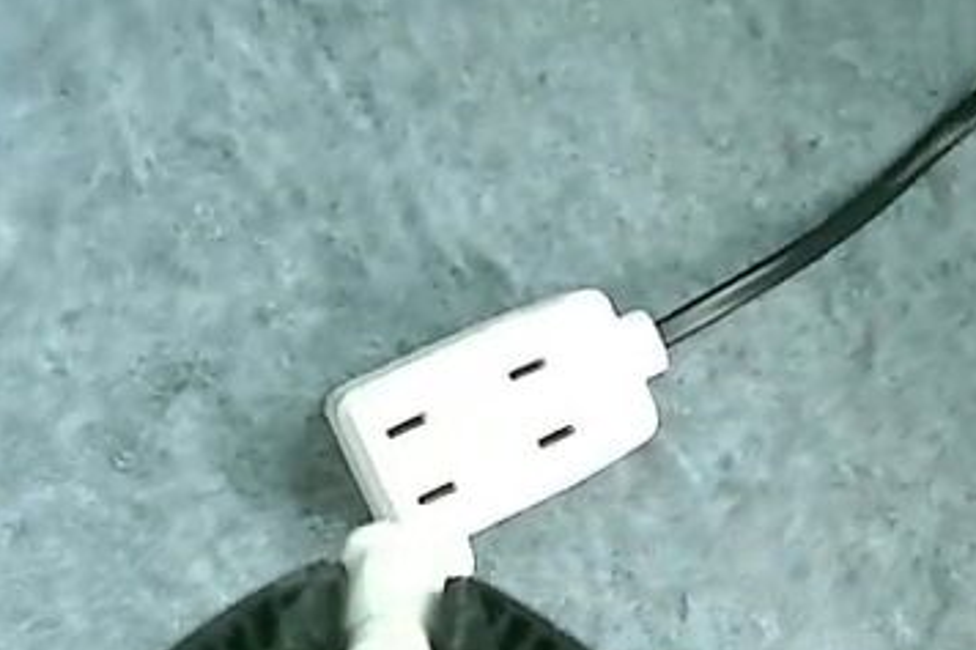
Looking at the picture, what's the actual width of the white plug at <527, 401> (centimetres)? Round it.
About 3 cm.
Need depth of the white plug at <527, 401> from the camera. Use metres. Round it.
About 0.20 m.
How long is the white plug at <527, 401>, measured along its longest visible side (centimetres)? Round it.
About 6 cm.
